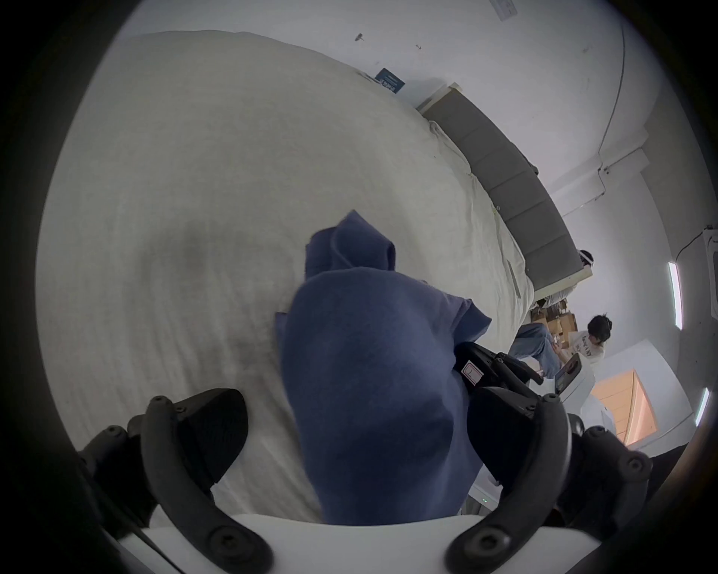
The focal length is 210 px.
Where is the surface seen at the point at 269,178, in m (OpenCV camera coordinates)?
(-0.067, -0.082, 0.136)

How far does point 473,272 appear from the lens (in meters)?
0.354

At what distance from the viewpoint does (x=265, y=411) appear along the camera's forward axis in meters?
0.087

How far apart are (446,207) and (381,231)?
10.37 inches

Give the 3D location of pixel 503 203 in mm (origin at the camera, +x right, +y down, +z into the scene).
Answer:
(626, -367, 737)

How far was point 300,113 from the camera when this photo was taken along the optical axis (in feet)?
0.639

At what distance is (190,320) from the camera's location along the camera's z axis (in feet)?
0.259

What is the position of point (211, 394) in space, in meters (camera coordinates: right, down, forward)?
(-0.057, 0.041, 0.061)

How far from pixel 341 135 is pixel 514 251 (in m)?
0.806

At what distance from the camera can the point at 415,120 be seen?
2.135 feet

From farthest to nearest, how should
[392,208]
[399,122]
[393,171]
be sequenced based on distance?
1. [399,122]
2. [393,171]
3. [392,208]

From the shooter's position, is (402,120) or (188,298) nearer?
(188,298)

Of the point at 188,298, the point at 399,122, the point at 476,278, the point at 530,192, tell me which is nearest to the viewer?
the point at 188,298

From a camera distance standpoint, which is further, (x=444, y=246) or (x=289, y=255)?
(x=444, y=246)

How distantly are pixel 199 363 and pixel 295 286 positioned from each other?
6.9cm

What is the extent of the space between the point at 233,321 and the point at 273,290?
1.17 inches

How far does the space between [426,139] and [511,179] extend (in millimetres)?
454

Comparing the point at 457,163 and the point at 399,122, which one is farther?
the point at 457,163

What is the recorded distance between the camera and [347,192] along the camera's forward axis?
192 millimetres

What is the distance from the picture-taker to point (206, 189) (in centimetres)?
10.1

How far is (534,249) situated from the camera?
67.9cm

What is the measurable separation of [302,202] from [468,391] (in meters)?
0.224

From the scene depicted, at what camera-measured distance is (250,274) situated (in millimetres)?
107
